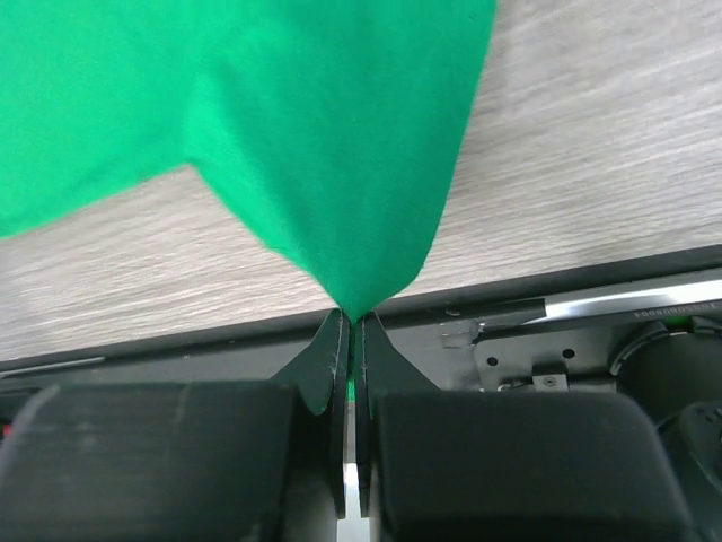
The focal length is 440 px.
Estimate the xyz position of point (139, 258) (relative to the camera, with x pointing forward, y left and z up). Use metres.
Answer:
(0.313, 0.159, 0.009)

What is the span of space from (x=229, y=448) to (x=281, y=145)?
0.22 m

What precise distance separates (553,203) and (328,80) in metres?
0.13

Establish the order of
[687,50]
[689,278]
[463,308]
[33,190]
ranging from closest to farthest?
[687,50]
[689,278]
[463,308]
[33,190]

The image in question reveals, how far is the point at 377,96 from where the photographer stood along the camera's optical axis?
0.698ft

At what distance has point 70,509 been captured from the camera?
0.03m

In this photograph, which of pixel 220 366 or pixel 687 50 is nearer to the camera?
pixel 687 50

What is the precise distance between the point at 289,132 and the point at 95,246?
19.0 cm

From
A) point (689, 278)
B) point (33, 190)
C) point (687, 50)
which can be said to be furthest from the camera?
point (33, 190)

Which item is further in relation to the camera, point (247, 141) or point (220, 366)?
point (220, 366)

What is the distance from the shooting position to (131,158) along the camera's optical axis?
27.9 cm

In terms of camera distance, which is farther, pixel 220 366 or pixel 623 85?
pixel 220 366

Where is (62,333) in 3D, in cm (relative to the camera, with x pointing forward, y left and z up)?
(37.5, 25.7, -5.4)

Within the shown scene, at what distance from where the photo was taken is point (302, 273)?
0.908ft

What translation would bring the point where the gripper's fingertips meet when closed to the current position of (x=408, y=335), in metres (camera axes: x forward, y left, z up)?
(0.121, -0.031, -0.022)

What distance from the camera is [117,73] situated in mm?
256

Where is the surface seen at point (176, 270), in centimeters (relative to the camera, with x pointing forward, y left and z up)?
(30.7, 13.0, 0.0)

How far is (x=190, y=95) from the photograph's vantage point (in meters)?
0.25

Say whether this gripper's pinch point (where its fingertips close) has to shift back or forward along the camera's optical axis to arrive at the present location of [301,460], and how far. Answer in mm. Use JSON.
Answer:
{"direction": "back", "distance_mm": 105}

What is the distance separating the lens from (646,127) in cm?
19.2

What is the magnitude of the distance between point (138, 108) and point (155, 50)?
38 mm

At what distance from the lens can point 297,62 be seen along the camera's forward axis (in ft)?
0.72

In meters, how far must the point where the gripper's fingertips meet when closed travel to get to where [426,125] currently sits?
0.11

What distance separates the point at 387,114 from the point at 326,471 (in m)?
0.19

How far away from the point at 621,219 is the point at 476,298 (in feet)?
0.27

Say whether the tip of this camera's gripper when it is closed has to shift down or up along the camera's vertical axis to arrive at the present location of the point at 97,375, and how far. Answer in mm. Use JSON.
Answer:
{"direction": "down", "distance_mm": 73}

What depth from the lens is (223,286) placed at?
300mm
